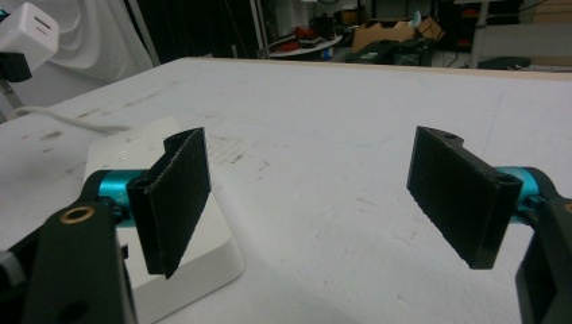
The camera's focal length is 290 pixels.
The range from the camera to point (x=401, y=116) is 298 millimetres.
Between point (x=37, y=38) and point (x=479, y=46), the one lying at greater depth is point (x=479, y=46).
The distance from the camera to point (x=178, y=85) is 519 millimetres.
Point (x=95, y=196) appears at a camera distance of 79 millimetres.
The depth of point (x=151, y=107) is 446 millimetres.
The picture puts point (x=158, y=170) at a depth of 79 millimetres.
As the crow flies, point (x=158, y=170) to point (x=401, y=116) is 271 millimetres.
